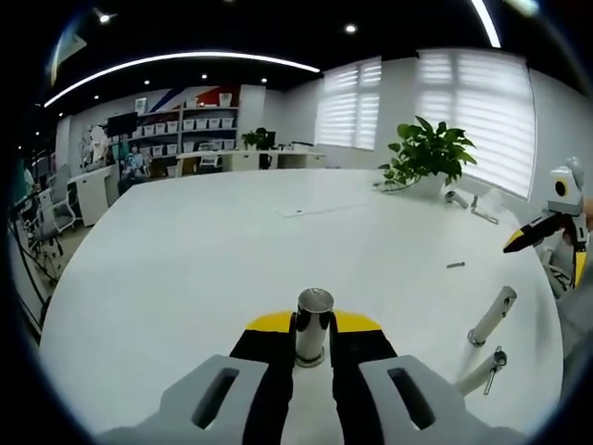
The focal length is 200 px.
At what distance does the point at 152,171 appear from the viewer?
11.269 feet

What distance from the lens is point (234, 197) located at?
1.561ft

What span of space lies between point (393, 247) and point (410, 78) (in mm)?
3104

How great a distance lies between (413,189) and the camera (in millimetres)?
771

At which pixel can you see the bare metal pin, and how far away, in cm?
(315, 304), 10.1 cm

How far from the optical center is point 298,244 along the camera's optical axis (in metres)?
0.29

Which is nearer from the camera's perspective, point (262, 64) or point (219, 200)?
point (219, 200)

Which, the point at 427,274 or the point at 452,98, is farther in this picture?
the point at 452,98

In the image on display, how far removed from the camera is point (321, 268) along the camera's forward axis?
0.781ft

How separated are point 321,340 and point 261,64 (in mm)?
5465

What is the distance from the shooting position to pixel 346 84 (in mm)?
3045

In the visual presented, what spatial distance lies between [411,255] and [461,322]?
5.74 inches

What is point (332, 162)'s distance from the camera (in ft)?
12.31

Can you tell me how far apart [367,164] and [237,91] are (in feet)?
13.04

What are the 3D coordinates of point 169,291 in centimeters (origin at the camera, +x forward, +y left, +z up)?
(16.0, 14.9, -6.9)

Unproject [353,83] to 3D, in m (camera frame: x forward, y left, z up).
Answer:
(2.920, -0.815, 2.682)

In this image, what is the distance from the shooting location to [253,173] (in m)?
0.81

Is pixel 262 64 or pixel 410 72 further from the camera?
pixel 262 64
